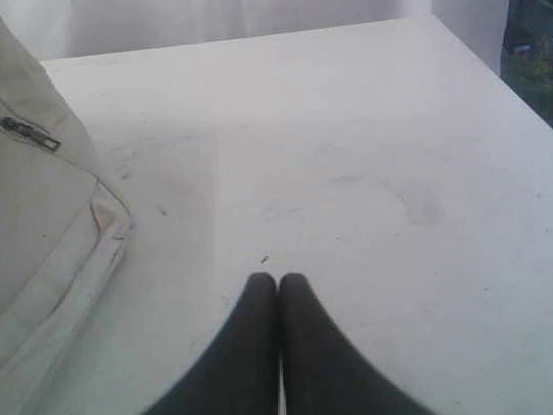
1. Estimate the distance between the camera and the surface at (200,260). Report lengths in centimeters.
36.5
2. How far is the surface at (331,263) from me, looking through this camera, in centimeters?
35.2
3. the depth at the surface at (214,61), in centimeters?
65.5
